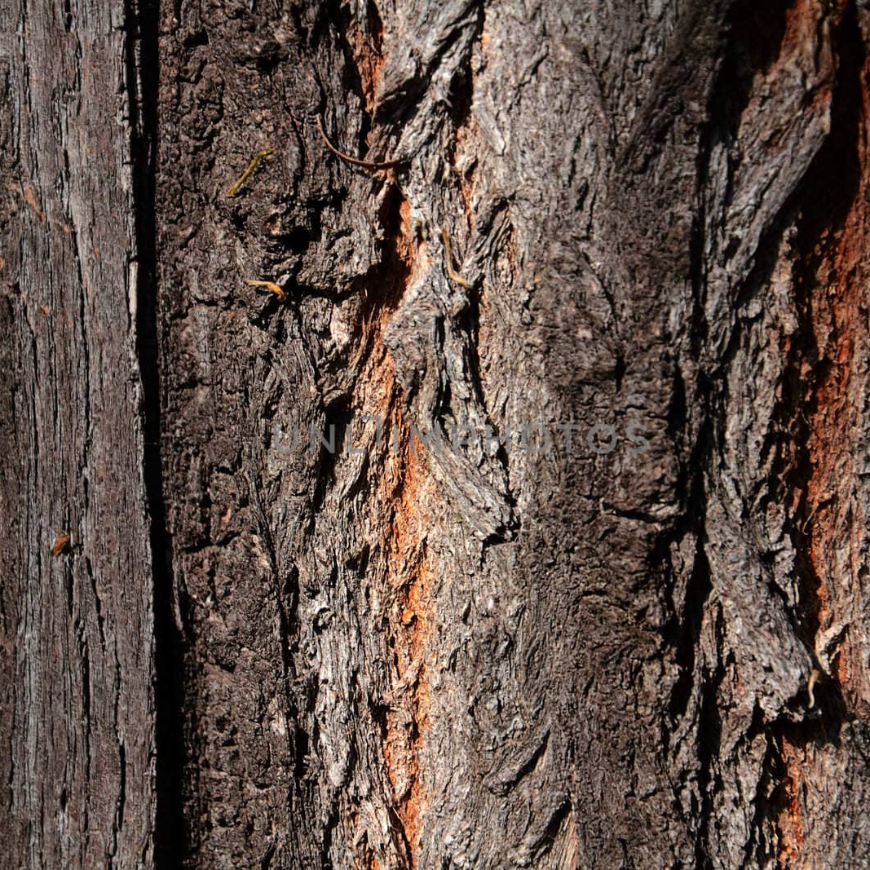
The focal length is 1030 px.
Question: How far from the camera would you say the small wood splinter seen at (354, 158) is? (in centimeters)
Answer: Somewhere near 32.5 centimeters.

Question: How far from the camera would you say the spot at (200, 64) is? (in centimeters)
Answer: Somewhere near 32.8 centimeters.

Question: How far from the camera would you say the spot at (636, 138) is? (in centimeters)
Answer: Somewhere near 30.7 centimeters.

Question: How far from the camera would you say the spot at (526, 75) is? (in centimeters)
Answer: Somewhere near 31.1 centimeters.

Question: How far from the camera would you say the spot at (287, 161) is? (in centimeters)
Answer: Somewhere near 32.3 centimeters.

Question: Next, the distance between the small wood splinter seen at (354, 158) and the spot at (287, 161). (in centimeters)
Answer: That's roughly 2.1 centimeters.

